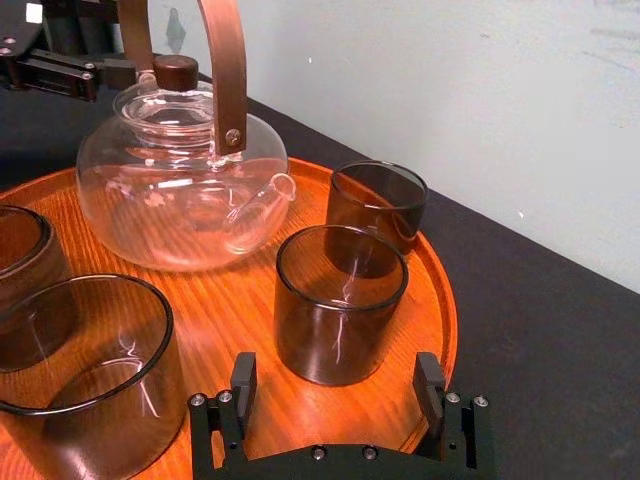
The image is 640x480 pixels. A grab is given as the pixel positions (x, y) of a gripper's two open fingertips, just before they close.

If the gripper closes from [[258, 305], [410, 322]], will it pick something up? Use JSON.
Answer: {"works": true}

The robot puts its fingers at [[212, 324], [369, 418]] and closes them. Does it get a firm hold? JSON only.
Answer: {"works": false, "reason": "slips"}

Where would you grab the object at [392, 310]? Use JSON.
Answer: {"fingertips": [[256, 287], [415, 318]]}

